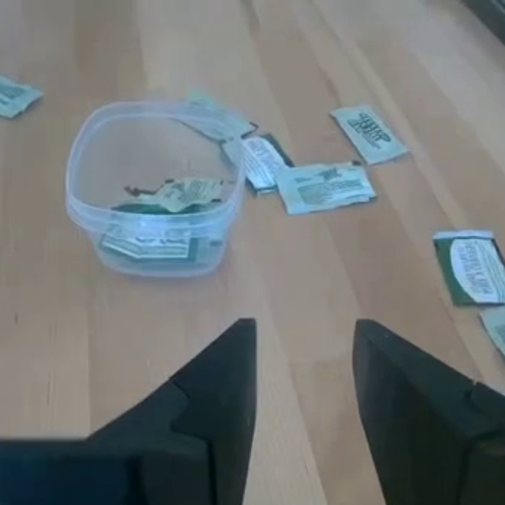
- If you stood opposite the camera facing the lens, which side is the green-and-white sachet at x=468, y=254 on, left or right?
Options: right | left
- left
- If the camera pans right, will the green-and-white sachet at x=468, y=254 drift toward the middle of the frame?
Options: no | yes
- yes
